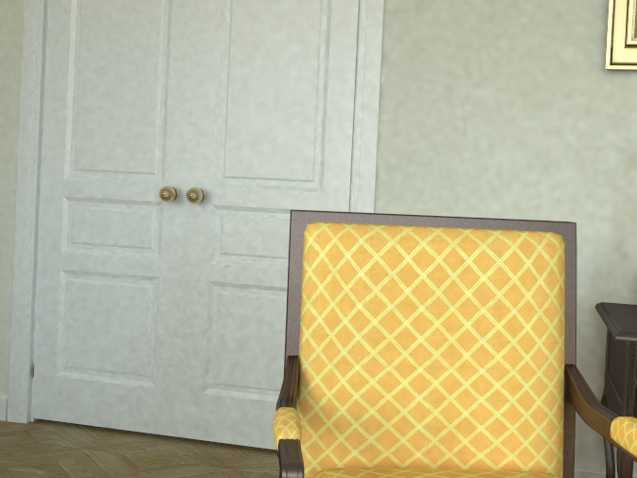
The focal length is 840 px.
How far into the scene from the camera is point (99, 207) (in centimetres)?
368

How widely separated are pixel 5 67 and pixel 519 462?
2910mm

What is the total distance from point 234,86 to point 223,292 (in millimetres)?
873

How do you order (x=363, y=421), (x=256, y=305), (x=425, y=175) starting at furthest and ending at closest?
(x=256, y=305)
(x=425, y=175)
(x=363, y=421)

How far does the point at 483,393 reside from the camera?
1.87 meters

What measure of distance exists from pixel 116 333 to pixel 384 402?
83.0 inches

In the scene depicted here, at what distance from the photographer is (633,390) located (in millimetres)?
2449

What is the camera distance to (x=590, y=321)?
3.22 metres

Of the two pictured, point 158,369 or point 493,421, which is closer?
point 493,421

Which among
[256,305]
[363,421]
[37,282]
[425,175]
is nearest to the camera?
[363,421]

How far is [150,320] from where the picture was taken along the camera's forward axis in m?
3.66

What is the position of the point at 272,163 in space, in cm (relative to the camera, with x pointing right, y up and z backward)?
(-19, 32, -348)

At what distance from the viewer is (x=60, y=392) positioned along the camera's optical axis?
149 inches

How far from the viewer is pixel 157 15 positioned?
3.56 metres

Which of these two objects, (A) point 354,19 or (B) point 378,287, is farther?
(A) point 354,19

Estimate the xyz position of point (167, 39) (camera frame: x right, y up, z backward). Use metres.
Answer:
(-0.65, 0.86, -3.57)

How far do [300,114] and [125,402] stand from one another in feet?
4.83

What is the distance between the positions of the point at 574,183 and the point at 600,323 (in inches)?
21.2

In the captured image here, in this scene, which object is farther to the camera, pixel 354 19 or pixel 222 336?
pixel 222 336

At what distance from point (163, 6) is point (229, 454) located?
6.29ft

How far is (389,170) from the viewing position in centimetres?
336

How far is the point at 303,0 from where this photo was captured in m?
3.41

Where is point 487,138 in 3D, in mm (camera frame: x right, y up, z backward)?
(660, 391, -3261)
